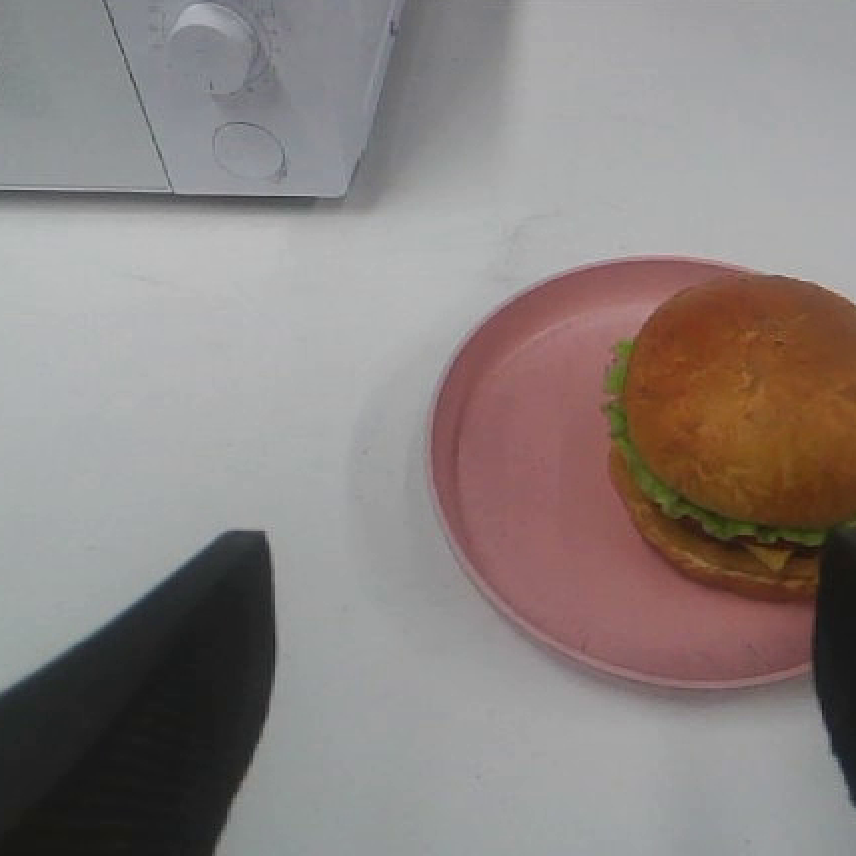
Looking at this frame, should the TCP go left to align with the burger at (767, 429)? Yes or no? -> No
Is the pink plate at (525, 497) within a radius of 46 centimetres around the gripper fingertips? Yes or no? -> Yes
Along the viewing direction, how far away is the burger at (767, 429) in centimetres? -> 32.7 centimetres
